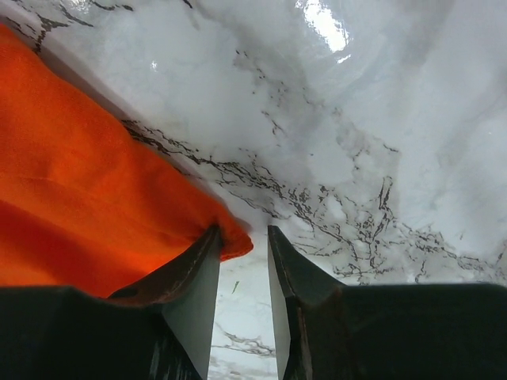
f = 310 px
Left/right offset of the cloth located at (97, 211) with respect to the end effector? (in inches) Answer: 2.3 in to the left.
